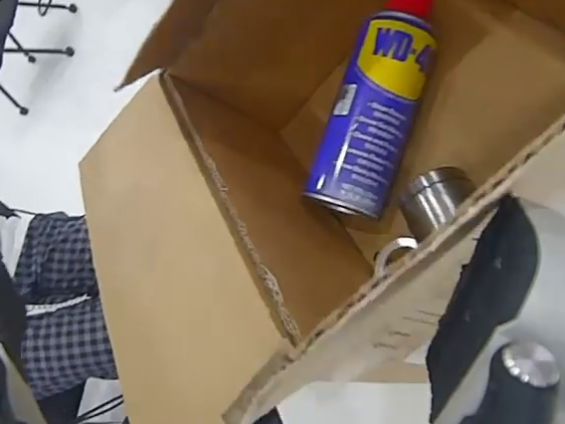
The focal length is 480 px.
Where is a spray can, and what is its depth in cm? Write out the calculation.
Position in the image: (371, 120)
Endpoints: (343, 83), (416, 108)
Span in pixels = sqrt((416 - 343)^2 + (108 - 83)^2) = 77 px
Actual span: about 6.2 cm
Distance from the camera = focal length * actual span / span in pixels = 480 * 6.2 / 77 = 38.6 cm
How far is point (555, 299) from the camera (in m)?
0.076
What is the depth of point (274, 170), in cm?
42.1
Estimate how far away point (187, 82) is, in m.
0.438
